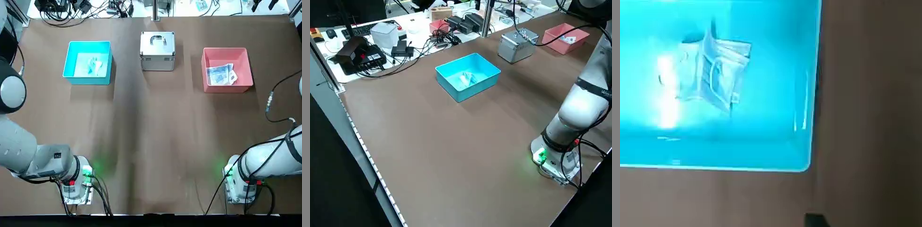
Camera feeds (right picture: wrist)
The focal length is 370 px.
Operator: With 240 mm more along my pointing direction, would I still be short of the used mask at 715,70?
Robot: Yes.
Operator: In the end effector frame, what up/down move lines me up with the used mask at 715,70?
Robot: 46 mm up.
